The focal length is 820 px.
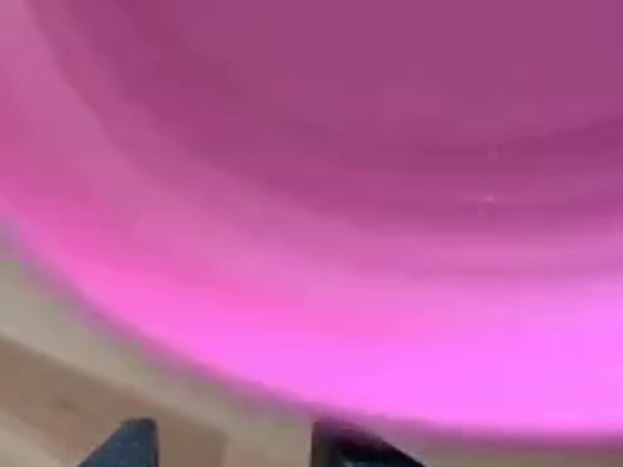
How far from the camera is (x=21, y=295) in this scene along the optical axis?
1.195 feet

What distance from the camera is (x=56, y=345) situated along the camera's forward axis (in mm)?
356

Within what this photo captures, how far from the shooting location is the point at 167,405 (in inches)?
13.12

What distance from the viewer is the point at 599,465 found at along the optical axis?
0.275 metres

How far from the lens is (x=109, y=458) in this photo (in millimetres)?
83

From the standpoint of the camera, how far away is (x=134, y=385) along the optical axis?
0.340 metres
